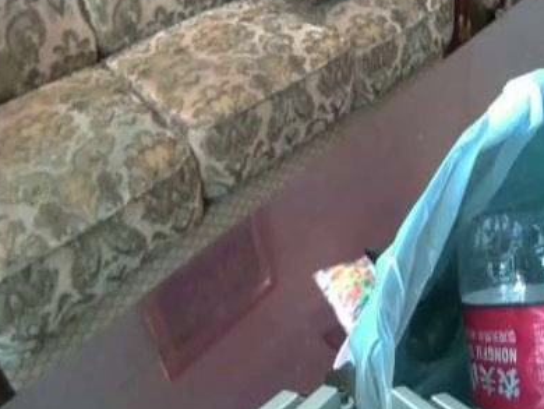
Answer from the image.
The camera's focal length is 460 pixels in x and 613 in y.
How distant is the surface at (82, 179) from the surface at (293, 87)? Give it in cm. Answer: approximately 54.8 cm
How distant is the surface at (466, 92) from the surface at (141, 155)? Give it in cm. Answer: approximately 75.8 cm
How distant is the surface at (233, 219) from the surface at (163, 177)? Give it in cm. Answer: approximately 23.1 cm
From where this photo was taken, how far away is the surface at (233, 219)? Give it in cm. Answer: approximately 127.4 cm
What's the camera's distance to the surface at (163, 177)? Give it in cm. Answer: approximately 111.5 cm
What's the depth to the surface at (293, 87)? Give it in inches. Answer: approximately 49.4 in
